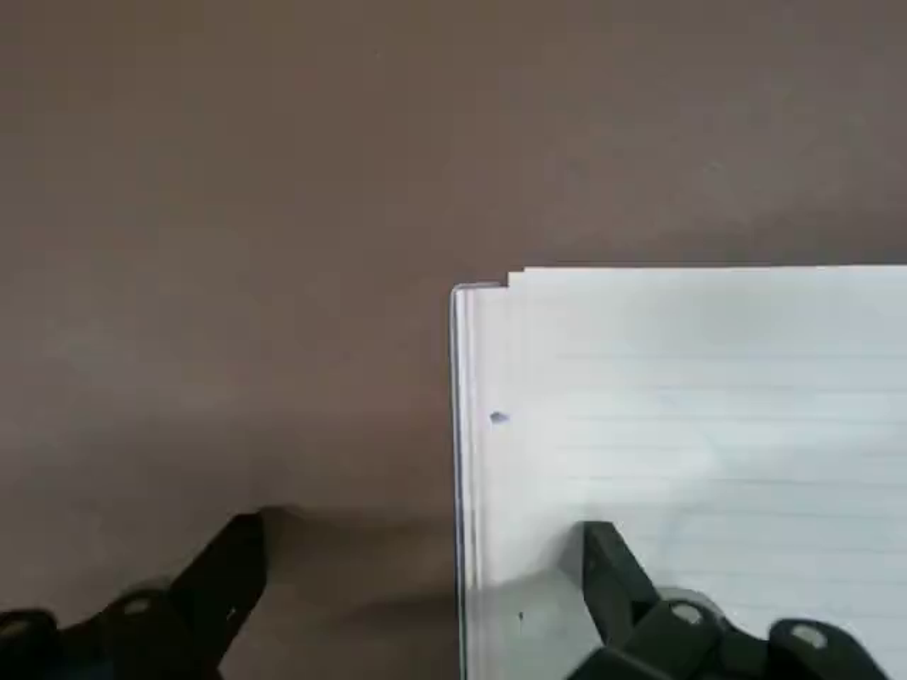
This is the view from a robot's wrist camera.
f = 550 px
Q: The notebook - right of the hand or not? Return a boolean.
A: True
